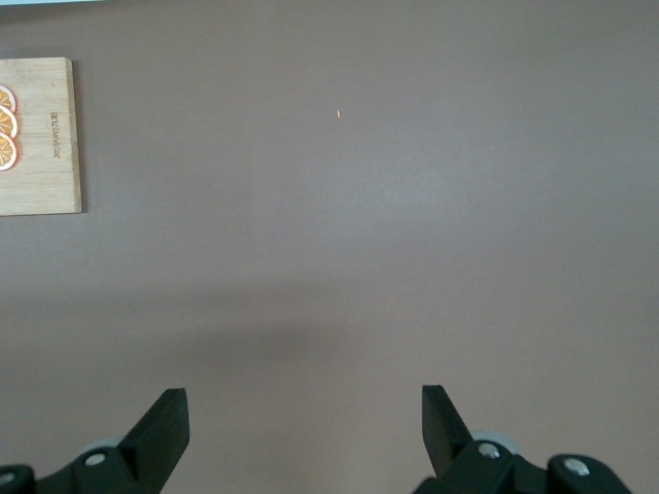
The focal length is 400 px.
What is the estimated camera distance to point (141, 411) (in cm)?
65.4

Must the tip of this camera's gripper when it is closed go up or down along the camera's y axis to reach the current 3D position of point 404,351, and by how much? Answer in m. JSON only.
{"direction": "down", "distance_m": 0.104}

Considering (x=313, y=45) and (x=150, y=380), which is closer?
(x=313, y=45)

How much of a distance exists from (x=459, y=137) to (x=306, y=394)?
0.47 meters

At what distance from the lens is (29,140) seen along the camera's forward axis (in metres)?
0.61

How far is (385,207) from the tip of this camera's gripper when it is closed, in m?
0.48

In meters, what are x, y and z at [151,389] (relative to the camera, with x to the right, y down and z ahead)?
(-0.297, 0.232, 0.652)

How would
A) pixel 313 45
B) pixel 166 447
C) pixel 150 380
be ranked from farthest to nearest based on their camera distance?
1. pixel 150 380
2. pixel 313 45
3. pixel 166 447

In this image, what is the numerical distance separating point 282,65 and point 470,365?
0.56m

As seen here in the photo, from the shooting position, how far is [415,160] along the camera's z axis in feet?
2.01

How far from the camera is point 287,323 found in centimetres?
63.7

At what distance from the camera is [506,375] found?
2.076ft

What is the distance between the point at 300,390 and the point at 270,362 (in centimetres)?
6.6

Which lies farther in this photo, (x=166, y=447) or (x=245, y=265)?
(x=245, y=265)

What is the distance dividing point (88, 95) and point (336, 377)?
59.5 cm

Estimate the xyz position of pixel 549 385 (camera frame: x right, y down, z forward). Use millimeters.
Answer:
(347, 219, 632)

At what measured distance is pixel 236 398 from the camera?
2.128 ft

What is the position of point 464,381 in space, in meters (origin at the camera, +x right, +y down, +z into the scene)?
(0.213, 0.213, 0.635)

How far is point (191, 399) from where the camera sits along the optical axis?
65.1cm

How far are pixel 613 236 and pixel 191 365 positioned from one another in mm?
699

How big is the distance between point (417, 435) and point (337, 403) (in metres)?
0.14

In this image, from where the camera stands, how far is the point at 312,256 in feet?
2.06

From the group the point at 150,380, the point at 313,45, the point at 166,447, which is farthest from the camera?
the point at 150,380

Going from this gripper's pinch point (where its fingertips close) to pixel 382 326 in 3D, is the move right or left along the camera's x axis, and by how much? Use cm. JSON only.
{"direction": "right", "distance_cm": 9.1}

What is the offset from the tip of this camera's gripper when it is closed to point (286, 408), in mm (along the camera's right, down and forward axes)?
(-63, 200, 484)

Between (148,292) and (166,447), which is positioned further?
(148,292)

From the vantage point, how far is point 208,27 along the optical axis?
1.997 ft
